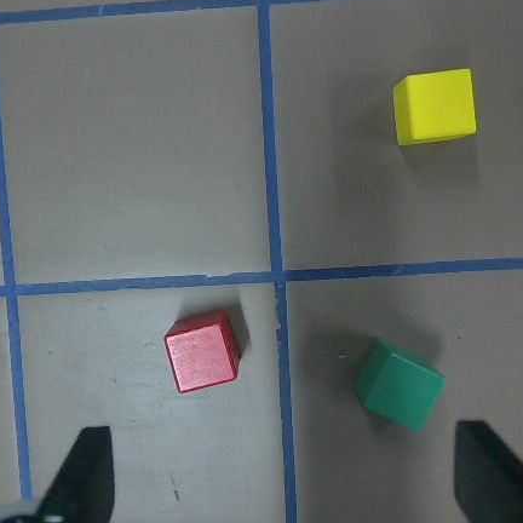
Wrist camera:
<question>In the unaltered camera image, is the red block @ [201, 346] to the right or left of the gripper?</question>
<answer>Left.</answer>
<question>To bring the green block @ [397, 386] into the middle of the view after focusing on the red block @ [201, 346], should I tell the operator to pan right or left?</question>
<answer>Right.</answer>
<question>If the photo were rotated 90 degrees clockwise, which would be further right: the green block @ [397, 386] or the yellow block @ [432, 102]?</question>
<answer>The yellow block.</answer>
